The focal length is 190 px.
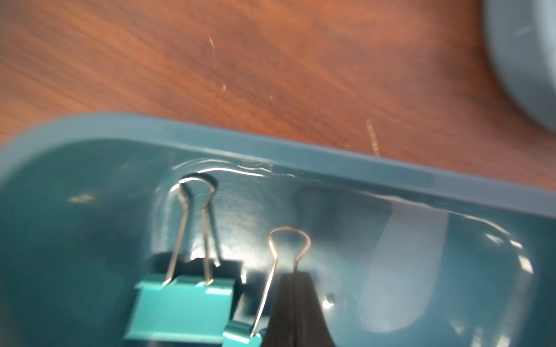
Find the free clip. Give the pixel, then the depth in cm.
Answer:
[183,306], 11.5 cm

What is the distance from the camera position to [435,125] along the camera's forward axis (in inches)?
4.53

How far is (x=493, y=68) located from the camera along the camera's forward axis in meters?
0.108

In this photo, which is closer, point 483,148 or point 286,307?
point 286,307

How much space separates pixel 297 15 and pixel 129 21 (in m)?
0.093

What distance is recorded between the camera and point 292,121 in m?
0.114

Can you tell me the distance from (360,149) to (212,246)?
10.6 centimetres

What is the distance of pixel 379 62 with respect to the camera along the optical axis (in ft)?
0.364

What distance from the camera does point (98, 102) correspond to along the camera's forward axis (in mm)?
112

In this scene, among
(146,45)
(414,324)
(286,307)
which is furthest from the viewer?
(414,324)

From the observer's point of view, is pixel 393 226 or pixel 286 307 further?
pixel 393 226

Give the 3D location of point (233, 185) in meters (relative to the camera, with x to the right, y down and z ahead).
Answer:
(-0.029, 0.006, 0.115)

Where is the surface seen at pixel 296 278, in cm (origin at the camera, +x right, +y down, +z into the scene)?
(0.6, 4.5, 9.0)

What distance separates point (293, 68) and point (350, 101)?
3.8cm

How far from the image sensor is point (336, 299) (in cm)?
12.6

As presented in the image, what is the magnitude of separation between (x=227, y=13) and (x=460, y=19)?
0.421 ft

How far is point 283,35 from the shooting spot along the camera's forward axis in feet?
0.357

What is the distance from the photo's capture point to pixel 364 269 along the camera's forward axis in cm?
12.6
